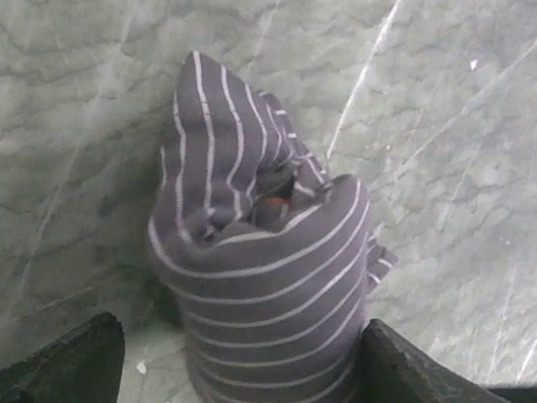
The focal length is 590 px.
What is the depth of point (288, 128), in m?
0.155
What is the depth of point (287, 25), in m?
0.154
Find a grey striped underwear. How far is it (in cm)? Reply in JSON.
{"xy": [271, 266], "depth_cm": 12.0}
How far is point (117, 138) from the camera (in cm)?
13.6
